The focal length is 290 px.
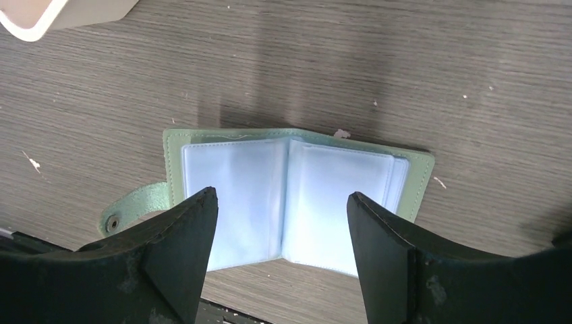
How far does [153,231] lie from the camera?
0.089 m

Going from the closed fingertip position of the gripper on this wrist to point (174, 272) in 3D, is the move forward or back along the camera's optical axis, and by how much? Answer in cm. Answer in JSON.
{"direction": "back", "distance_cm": 5.7}

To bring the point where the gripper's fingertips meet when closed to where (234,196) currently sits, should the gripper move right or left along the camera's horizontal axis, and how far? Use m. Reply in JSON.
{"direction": "left", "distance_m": 0.030}

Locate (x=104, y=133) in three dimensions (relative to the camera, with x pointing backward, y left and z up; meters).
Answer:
(-0.229, 0.145, 0.023)

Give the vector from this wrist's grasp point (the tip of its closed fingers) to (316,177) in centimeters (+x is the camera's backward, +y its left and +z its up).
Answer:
(-3.2, -2.1, 0.8)

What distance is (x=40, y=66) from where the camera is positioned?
8.61 inches

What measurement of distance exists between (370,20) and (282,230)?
0.142 meters

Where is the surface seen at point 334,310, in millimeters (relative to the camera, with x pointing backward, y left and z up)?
(-238, -39, -121)

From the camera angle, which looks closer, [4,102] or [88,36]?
[88,36]

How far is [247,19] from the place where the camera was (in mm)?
165

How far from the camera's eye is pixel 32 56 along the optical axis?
0.711 feet

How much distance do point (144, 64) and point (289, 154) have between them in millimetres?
115

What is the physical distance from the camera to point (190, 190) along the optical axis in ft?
0.558

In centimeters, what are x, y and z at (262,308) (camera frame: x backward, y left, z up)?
(-26.2, 2.3, -13.1)

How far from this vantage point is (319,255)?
0.205 metres

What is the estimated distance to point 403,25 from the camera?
14.6cm

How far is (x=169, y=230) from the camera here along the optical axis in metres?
0.090

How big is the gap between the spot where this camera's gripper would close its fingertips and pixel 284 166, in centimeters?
3.9

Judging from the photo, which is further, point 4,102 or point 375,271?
point 4,102

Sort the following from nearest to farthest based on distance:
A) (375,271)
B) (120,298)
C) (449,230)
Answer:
1. (120,298)
2. (375,271)
3. (449,230)

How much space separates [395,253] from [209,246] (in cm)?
8.5

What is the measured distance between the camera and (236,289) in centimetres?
26.1

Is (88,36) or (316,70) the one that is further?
(88,36)

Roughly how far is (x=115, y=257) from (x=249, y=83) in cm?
13.7

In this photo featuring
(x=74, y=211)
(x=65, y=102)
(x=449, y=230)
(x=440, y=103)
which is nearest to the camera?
(x=440, y=103)

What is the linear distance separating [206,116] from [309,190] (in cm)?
8.5

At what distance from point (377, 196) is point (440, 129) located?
5.2 centimetres
